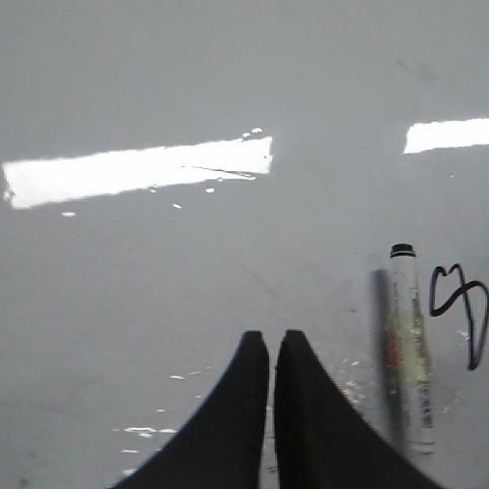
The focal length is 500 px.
<question>What's the grasp width for the marker?</question>
<answer>1.8 centimeters</answer>
<question>Quick one: depth of the marker?
[A] 13.9 centimeters
[B] 29.9 centimeters</question>
<answer>[B]</answer>
<question>what length is the marker
[A] 7.3 centimeters
[B] 12.1 centimeters</question>
<answer>[B]</answer>
